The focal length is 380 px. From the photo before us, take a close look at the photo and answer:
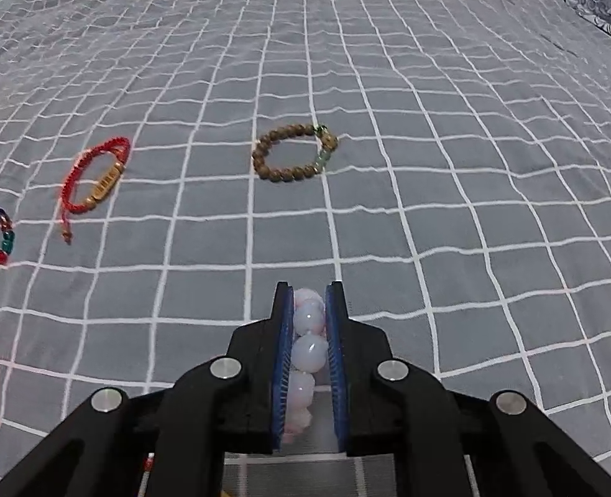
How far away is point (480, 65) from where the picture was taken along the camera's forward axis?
0.38 metres

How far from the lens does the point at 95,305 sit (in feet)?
0.65

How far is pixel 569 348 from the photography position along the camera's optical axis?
17.6 cm

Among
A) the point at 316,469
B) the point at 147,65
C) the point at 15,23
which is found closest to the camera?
the point at 316,469

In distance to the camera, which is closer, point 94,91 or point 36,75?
point 94,91

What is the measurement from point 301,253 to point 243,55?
0.29 meters

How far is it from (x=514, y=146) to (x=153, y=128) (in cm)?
30.4

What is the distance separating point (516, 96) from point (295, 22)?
321 mm

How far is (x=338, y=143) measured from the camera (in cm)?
27.7

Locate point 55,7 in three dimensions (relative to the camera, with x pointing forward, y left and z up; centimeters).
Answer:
(64.7, 62.4, 56.2)

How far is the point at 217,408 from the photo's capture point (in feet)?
0.22

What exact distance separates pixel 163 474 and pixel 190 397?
0.062 ft

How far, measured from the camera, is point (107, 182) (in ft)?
0.81

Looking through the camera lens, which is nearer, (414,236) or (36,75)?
(414,236)

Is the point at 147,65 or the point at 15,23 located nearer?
the point at 147,65

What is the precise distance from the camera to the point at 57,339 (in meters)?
0.19

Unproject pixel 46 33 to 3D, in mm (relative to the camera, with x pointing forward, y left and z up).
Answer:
(538, 518, 402)

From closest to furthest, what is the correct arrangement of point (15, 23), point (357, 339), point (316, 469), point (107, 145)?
point (357, 339)
point (316, 469)
point (107, 145)
point (15, 23)

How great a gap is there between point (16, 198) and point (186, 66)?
0.23 metres

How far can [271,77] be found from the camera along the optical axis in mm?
346

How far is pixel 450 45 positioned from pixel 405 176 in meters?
0.29

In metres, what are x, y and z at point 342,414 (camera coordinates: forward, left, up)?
(0.069, -0.007, -0.032)

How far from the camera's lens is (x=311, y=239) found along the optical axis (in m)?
0.23
